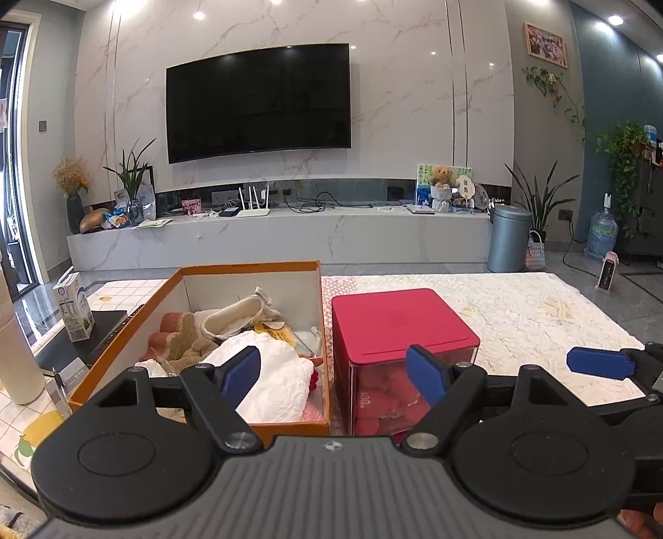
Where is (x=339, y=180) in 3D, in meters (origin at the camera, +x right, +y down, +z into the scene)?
(0.049, -0.623, 1.926)

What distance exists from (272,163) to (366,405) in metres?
1.871

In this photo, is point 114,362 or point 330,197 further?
point 330,197

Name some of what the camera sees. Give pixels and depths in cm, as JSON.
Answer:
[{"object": "cream pouch", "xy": [232, 319], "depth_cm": 37.5}, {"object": "white cloth", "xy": [274, 381], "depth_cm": 27.2}, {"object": "red lid", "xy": [397, 319], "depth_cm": 28.0}, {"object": "orange cardboard box", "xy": [124, 344], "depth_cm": 26.8}, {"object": "brown plush toy", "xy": [186, 335], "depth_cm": 36.2}, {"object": "dark tablet", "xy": [89, 343], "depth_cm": 39.9}]

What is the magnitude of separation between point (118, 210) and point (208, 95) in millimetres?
1075

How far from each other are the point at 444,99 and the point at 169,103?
70.97 inches

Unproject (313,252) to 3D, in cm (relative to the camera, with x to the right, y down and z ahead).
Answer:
(-11.6, -14.9, 184.8)

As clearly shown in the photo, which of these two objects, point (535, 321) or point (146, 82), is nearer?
point (535, 321)

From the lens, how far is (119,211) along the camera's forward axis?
1857mm

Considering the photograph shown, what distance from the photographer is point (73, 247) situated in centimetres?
185.2

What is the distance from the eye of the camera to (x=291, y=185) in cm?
194.2

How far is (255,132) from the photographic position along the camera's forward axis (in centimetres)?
169.5

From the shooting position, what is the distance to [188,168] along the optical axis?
1.871 meters

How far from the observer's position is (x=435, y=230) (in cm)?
177.1

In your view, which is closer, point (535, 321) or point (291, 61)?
point (535, 321)

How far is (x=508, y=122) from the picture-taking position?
1.693 metres

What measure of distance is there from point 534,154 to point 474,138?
20.72 inches

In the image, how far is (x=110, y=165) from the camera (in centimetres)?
182.2
